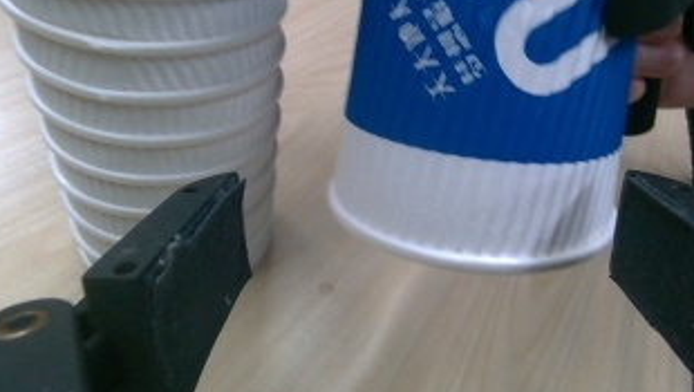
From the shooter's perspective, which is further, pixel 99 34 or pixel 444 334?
pixel 444 334

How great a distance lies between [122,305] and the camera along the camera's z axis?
67mm

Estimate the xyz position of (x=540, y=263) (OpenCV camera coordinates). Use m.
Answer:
(0.042, 0.014, 0.102)

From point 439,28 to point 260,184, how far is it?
110 millimetres

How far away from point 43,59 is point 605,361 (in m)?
0.227

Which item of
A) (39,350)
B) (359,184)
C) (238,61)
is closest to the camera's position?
(39,350)

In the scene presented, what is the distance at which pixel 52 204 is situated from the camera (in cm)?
22.1

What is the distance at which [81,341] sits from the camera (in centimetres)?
6.4

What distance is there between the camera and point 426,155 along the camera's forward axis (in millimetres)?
100

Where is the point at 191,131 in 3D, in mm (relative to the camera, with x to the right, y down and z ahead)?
(-45, -19, 145)

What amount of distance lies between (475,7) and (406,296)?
145 millimetres

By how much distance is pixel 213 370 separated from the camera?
0.177m

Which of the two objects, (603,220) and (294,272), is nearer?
(603,220)

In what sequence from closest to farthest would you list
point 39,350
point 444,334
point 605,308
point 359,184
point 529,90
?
point 39,350 → point 529,90 → point 359,184 → point 444,334 → point 605,308

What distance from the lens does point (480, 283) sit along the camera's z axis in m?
0.222

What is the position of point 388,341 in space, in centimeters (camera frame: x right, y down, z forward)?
(1.7, 5.7, 19.5)

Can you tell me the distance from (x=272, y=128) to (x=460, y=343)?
0.371 ft

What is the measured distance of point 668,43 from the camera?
17.4cm

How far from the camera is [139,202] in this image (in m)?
0.160

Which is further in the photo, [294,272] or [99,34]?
[294,272]

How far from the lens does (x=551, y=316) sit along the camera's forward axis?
0.701 feet

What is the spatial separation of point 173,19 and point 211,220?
65 mm
